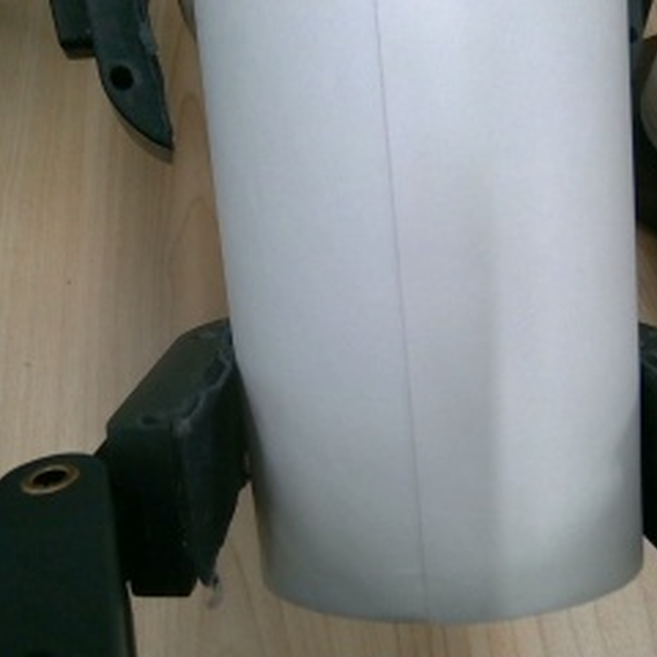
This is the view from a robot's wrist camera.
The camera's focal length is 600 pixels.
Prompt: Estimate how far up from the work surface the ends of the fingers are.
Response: about 0.075 metres

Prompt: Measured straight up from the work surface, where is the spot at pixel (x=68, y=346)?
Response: about 0.000 metres

